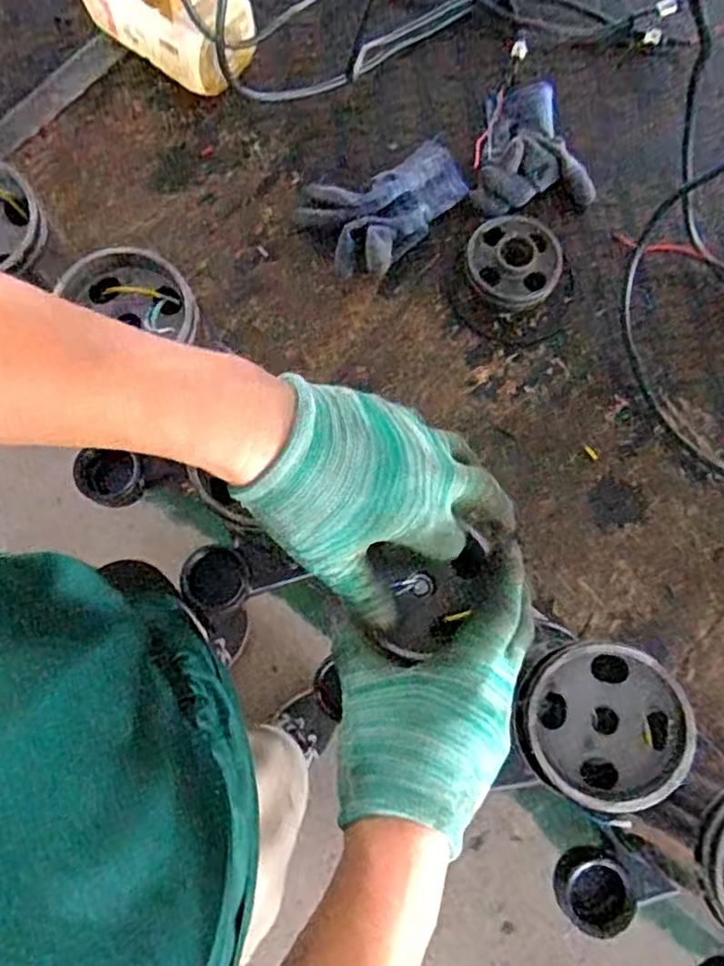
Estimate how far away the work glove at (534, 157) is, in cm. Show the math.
Edges: (524, 85), (524, 207)
Physical span ~ 12.3 cm
Span in the image = 207 - 85 = 122 px
Focal length ~ 680 px
Distance from the camera = focal length * physical span / span in the image = 680 * 12.3 / 122 = 68.6 cm
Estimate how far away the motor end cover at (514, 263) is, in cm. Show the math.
Edges: (464, 263), (564, 263)
Physical span ~ 9.5 cm
Span in the image = 564 - 464 = 100 px
Distance from the camera = focal length * physical span / span in the image = 680 * 9.5 / 100 = 64.6 cm
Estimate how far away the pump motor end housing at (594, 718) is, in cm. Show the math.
Edges: (515, 729), (697, 729)
Physical span ~ 10.5 cm
Span in the image = 697 - 515 = 182 px
Distance from the camera = focal length * physical span / span in the image = 680 * 10.5 / 182 = 39.2 cm
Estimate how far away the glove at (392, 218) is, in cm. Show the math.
Edges: (334, 267), (459, 169)
Physical span ~ 15.6 cm
Span in the image = sqrt((459 - 334)**2 + (267 - 169)**2) = 159 px
Distance from the camera = focal length * physical span / span in the image = 680 * 15.6 / 159 = 66.7 cm
